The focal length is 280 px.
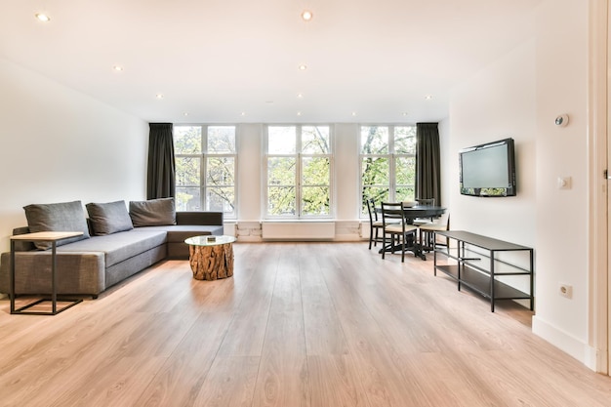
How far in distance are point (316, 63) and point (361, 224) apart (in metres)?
3.88

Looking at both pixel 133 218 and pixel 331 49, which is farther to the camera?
pixel 133 218

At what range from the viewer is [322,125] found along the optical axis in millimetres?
6441

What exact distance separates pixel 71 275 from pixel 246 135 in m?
4.26

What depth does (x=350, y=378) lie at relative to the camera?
1.65m

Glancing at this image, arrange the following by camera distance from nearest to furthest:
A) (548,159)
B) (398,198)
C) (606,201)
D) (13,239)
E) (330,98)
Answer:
1. (606,201)
2. (548,159)
3. (13,239)
4. (330,98)
5. (398,198)

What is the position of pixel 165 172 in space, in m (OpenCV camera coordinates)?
(-3.09, -0.69, 6.11)

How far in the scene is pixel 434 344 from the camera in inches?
79.8

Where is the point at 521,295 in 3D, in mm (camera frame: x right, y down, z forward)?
(2075, 881, 2658)

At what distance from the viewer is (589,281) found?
1.78 m

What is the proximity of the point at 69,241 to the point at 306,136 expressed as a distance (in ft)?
15.4

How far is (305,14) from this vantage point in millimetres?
2336

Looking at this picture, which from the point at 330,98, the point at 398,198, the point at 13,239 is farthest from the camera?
the point at 398,198

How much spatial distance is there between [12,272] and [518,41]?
5441 mm

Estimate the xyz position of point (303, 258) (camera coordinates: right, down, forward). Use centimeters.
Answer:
(-4, 94, 476)

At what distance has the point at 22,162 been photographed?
3.34 m

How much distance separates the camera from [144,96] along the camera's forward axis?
438 centimetres

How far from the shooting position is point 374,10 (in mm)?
2312

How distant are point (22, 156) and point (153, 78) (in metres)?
1.80

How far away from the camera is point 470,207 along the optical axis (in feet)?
12.0

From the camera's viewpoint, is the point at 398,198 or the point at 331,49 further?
the point at 398,198

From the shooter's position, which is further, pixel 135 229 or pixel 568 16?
pixel 135 229

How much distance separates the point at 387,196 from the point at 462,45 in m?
3.85
